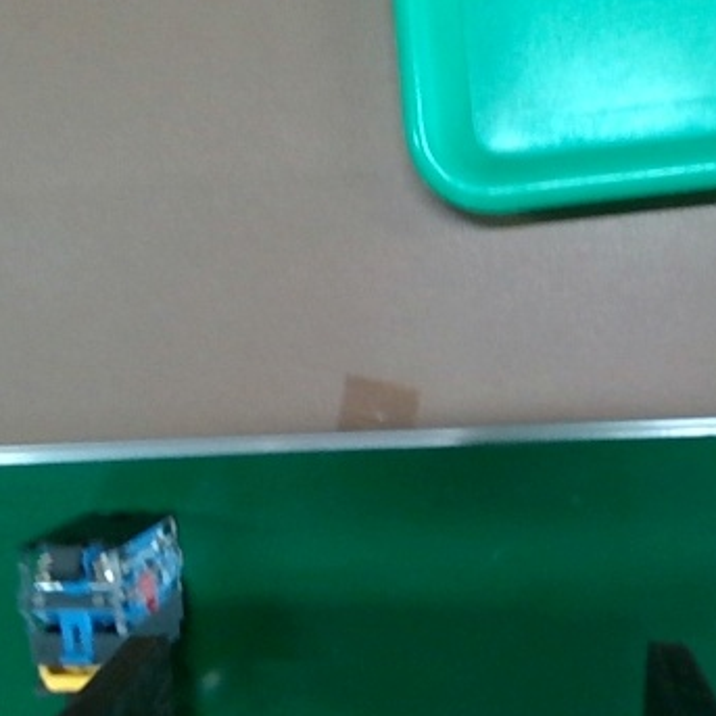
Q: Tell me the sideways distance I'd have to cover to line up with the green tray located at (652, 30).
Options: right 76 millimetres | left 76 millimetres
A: right 76 millimetres
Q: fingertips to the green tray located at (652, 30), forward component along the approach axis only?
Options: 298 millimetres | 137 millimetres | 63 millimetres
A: 137 millimetres
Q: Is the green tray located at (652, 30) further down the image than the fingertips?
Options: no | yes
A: no
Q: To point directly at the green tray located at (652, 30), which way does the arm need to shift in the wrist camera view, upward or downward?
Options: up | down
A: up
